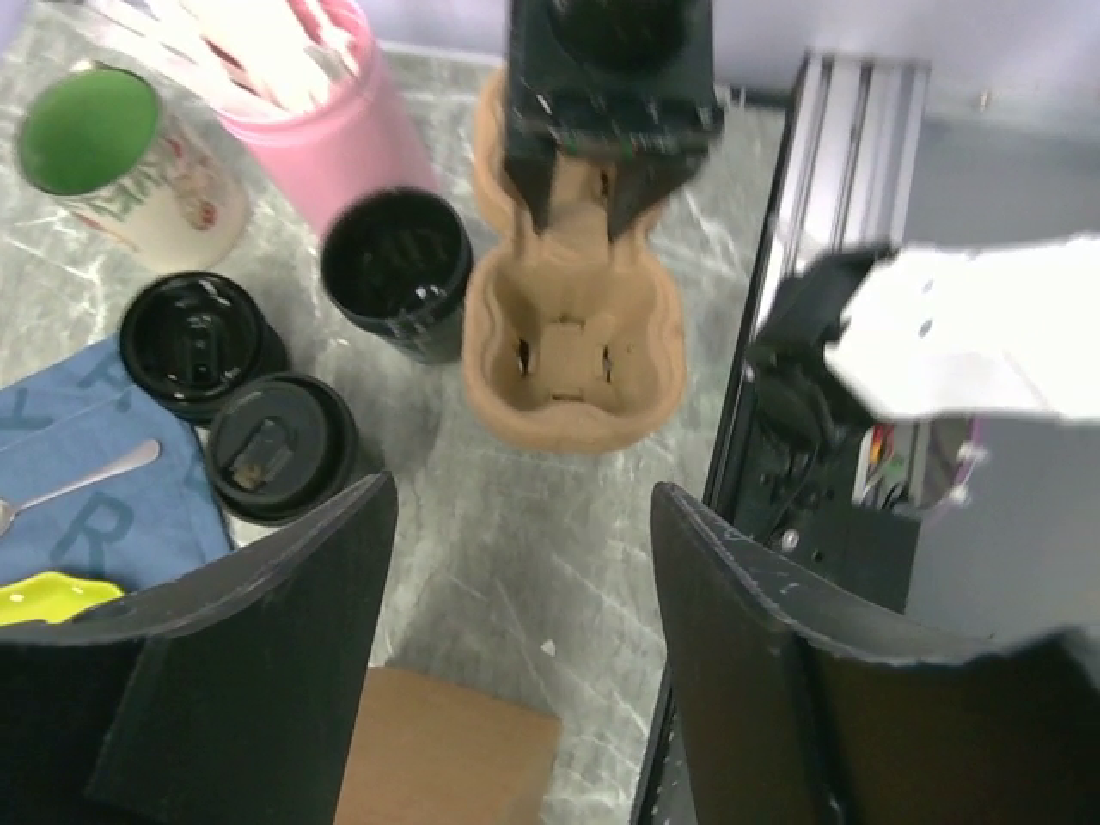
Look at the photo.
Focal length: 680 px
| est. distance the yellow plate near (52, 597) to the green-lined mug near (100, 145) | 32.0 centimetres |
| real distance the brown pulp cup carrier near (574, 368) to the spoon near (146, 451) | 33.5 centimetres |
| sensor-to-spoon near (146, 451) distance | 48.6 centimetres |
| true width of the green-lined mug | 9.5 centimetres |
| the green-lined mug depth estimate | 48.0 centimetres |
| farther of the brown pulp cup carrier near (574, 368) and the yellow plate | The yellow plate |
